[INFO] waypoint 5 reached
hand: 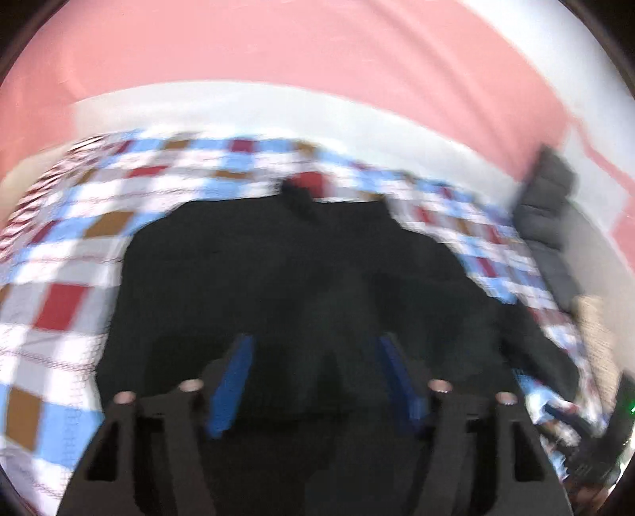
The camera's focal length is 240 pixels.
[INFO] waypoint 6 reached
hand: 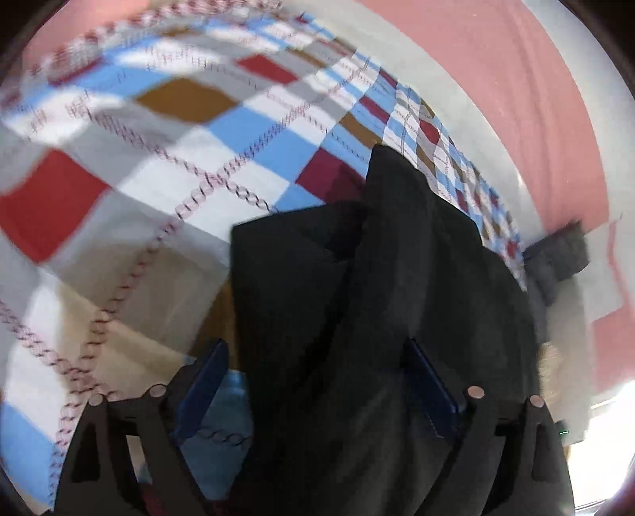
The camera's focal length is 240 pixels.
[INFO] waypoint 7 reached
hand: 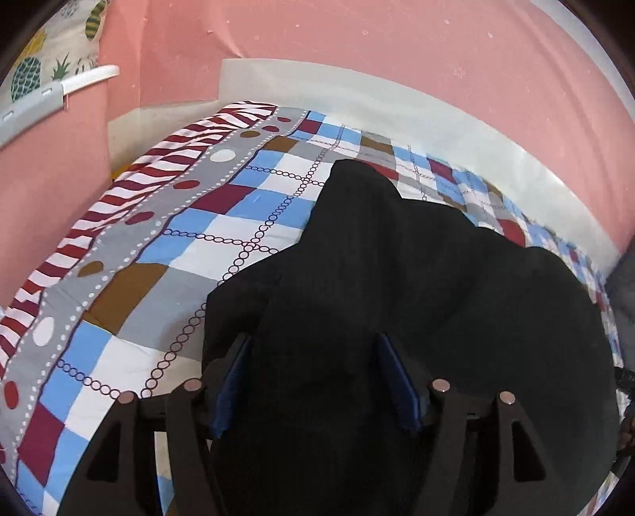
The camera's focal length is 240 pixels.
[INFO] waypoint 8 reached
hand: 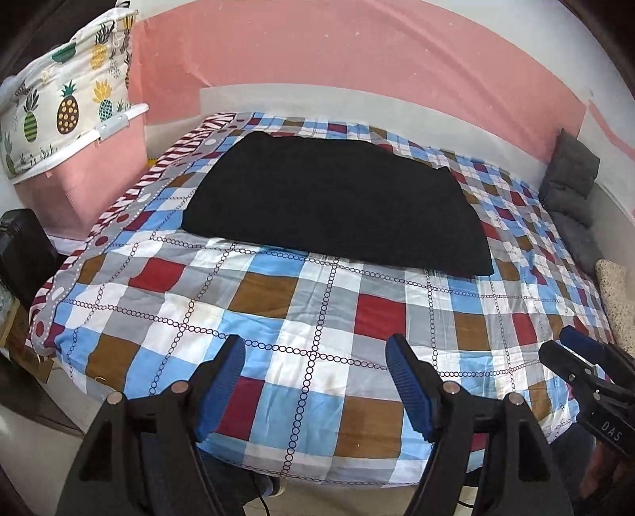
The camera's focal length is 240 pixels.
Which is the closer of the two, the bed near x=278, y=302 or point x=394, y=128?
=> The bed near x=278, y=302.
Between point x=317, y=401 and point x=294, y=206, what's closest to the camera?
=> Point x=317, y=401.
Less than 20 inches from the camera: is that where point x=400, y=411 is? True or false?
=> True.
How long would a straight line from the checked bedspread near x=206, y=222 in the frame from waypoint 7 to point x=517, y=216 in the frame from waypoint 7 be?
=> Around 25 inches.
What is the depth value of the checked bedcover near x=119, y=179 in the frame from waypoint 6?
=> Around 4 inches.
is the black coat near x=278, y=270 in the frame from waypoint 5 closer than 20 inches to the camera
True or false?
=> True.
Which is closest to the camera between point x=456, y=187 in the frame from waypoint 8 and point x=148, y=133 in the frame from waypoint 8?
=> Point x=456, y=187 in the frame from waypoint 8.
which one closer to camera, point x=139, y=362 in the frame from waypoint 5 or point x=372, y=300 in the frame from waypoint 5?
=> Point x=139, y=362 in the frame from waypoint 5.
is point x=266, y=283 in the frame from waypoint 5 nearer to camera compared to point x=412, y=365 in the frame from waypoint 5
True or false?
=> False.
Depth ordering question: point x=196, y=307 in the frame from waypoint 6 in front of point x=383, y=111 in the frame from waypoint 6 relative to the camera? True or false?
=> True.
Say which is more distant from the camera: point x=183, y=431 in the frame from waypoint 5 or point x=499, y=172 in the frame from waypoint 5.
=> Point x=499, y=172 in the frame from waypoint 5.
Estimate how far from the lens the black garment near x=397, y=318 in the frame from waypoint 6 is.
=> Around 4 inches.
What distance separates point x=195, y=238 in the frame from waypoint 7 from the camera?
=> Around 7 inches.
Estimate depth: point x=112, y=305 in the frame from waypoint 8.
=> Around 10 inches.
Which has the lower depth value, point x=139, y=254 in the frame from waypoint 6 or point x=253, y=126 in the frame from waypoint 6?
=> Point x=139, y=254 in the frame from waypoint 6.
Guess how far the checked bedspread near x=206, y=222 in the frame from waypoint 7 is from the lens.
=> Around 8 inches.
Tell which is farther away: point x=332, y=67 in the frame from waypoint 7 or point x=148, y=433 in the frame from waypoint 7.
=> Point x=332, y=67 in the frame from waypoint 7.
